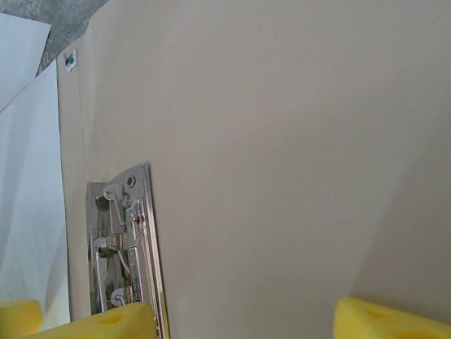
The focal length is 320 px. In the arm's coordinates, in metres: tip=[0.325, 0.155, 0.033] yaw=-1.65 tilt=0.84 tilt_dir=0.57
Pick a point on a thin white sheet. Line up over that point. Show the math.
Thin white sheet: pixel (22, 205)
Spot straight below the gripper: (274, 307)
Error right in the image: about -0.194 m
Error up in the image: about 0.056 m
Image right, in the arm's axes = (cos(yaw), sin(yaw)) = (cos(-1.65), sin(-1.65)) = (-0.079, -0.997)
Image up, in the arm's axes = (-sin(yaw), cos(yaw)) = (0.997, -0.079)
Move = error right * image right + error up * image up = -0.194 * (-0.079, -0.997) + 0.056 * (0.997, -0.079) = (0.071, 0.189) m
Target = tip + move = (0.325, 0.155) + (0.071, 0.189) = (0.396, 0.344) m
Distance to move = sqrt(0.071^2 + 0.189^2) = 0.202 m
Lined up to begin with (within 0.02 m)? 0.202 >= 0.02, so no
